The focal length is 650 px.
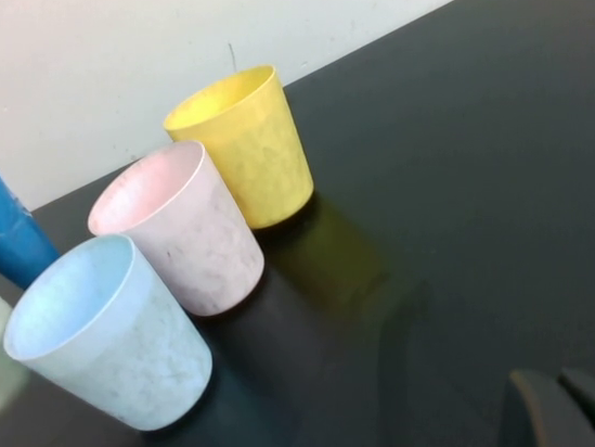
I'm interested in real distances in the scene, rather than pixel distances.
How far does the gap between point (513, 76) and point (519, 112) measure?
37mm

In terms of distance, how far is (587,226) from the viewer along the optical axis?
27.8 centimetres

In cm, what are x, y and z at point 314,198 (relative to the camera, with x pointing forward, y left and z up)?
(40.0, -1.1, 1.6)

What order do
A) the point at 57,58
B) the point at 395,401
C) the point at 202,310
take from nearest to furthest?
the point at 395,401, the point at 202,310, the point at 57,58

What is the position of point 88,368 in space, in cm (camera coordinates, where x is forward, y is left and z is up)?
(27.9, 9.0, -6.2)

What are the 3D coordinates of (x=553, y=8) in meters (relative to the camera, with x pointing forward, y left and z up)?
(0.417, -0.159, 0.134)

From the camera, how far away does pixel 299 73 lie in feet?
1.875

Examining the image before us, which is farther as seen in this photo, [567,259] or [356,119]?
[356,119]

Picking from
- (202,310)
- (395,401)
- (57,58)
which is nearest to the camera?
(395,401)

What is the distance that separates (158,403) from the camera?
1.019 ft

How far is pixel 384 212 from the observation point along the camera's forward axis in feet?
1.162

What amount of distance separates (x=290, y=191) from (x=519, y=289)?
15.8cm

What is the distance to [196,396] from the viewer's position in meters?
0.321

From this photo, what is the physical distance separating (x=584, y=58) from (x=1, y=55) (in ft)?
1.380

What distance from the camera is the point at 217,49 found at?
1.789 feet

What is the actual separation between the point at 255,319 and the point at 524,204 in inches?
5.75

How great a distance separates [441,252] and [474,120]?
0.330 ft

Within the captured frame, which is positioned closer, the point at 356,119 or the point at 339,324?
the point at 339,324

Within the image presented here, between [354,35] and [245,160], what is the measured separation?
0.824 feet

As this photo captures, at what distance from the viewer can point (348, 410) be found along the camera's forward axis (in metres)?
0.271

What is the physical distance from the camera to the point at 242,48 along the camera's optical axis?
0.547 meters

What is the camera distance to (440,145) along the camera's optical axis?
0.371 m
